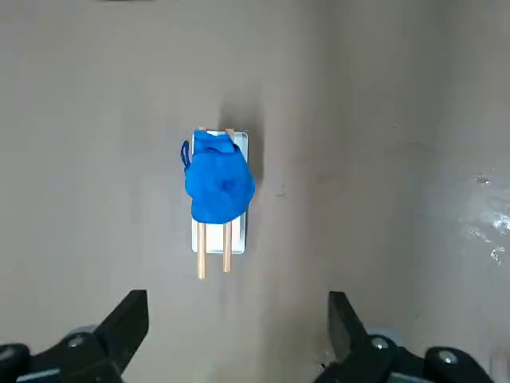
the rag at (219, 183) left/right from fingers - left by 2.0 inches
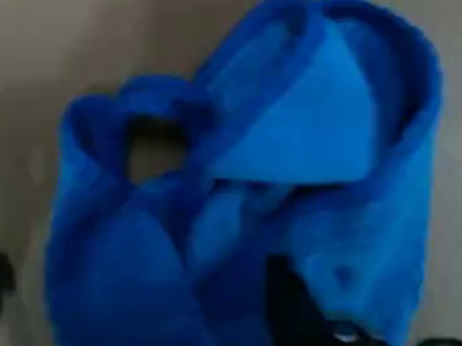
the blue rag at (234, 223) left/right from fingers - right by 1.1 inches
